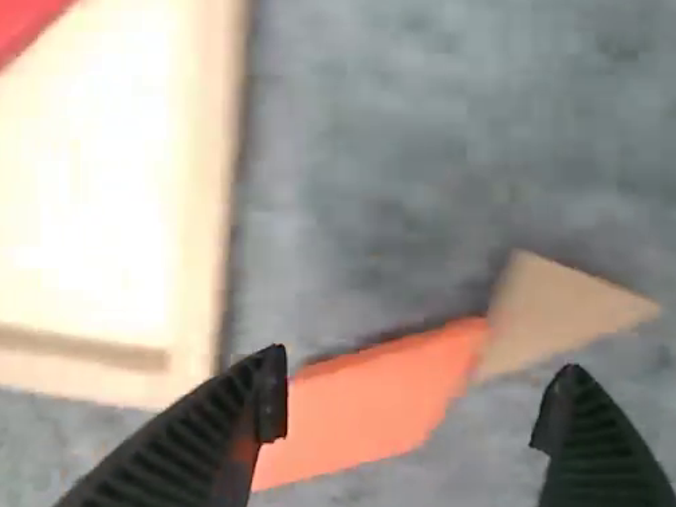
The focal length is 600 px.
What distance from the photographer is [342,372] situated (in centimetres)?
14.0

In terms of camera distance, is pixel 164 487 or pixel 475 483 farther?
pixel 475 483

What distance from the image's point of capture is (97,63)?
0.424ft

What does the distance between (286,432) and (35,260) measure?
7.3 cm

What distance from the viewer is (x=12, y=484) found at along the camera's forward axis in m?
0.159

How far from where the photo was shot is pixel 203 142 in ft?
0.416

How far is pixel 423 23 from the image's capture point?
128 mm

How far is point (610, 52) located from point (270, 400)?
0.101 m

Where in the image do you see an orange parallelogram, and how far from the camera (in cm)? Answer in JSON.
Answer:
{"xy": [376, 397], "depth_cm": 14.2}

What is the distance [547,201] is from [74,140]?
10.7cm

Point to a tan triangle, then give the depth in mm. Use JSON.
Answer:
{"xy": [558, 310], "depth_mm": 137}

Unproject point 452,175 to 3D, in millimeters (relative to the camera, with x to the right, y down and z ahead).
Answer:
(26, -18, 137)

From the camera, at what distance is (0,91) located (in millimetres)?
131

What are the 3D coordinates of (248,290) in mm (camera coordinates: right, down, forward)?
(-21, 9, 144)

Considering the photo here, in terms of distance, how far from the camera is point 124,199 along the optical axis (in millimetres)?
137

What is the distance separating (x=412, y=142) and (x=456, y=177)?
13 mm

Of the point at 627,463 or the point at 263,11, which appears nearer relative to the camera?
the point at 627,463

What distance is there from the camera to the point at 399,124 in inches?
5.30
